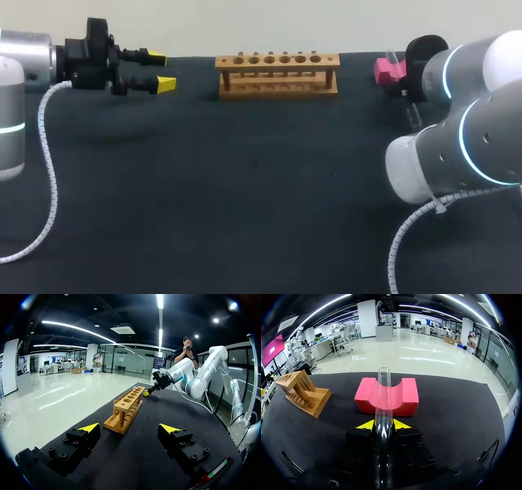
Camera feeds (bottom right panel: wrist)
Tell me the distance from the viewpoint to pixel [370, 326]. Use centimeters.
371.6
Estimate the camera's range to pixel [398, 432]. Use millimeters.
77
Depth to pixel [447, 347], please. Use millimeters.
3073
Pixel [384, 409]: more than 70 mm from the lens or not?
Yes.
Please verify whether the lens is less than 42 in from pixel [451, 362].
No.
